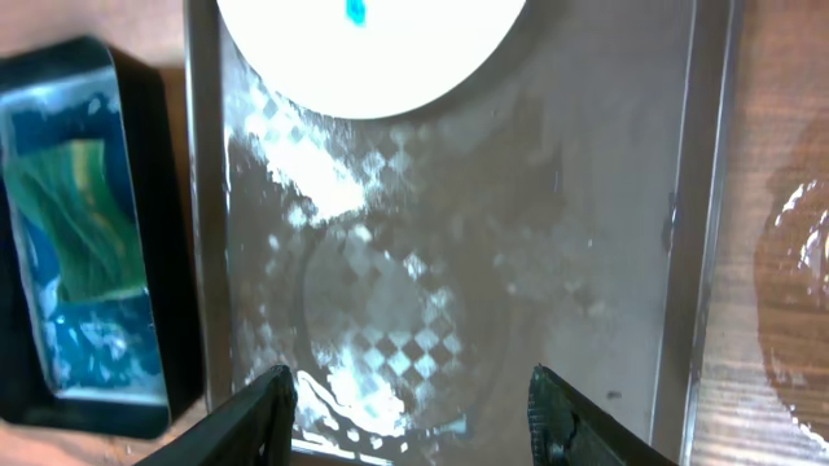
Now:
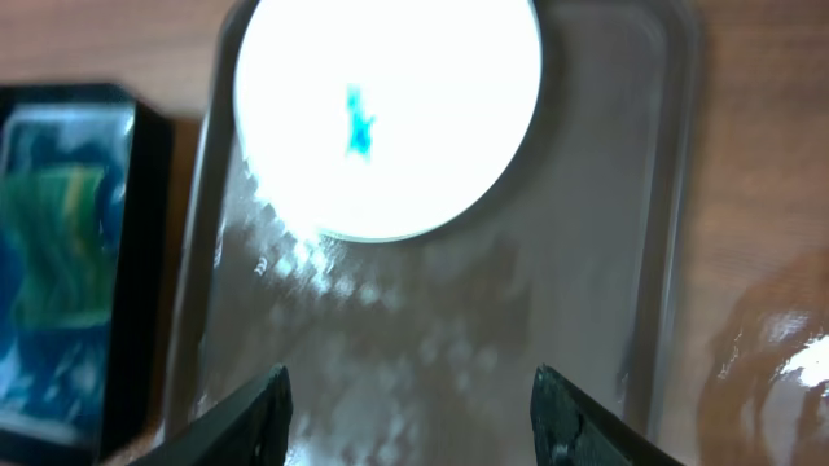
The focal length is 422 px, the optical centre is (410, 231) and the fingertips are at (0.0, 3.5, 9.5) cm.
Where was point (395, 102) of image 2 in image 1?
out of view
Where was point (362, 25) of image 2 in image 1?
out of view
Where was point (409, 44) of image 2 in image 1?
out of view
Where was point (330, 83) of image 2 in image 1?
out of view
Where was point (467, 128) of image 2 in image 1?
out of view
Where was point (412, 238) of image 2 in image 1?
[423, 108]
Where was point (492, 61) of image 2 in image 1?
out of view
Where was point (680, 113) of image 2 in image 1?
out of view
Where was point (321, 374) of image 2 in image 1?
[349, 269]
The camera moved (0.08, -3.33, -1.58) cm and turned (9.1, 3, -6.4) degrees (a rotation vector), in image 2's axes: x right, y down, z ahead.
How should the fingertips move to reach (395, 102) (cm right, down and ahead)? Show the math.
In image 1: out of view, so can't triangulate
Depth by eye ≈ 26.2 cm
Right of the camera = (x - centre x) · depth / focal length = (395 - 410) · 26.2 / 422 = -0.9 cm
Down from the camera = (y - centre y) · depth / focal length = (102 - 231) · 26.2 / 422 = -8.0 cm
From the fingertips = (right, down, depth) - fingertips = (-0.9, -8.0, 26.2) - (0.0, 3.5, 9.5) = (-0.9, -11.5, 16.7) cm
Between the fingers? no
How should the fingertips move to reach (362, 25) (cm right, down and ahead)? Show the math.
In image 1: out of view, so can't triangulate
Depth by eye ≈ 26.9 cm
Right of the camera ≈ -3.1 cm
Down from the camera ≈ -13.3 cm
From the fingertips = (right, down, depth) - fingertips = (-3.1, -13.3, 26.9) - (0.0, 3.5, 9.5) = (-3.1, -16.8, 17.4) cm
Between the fingers? no
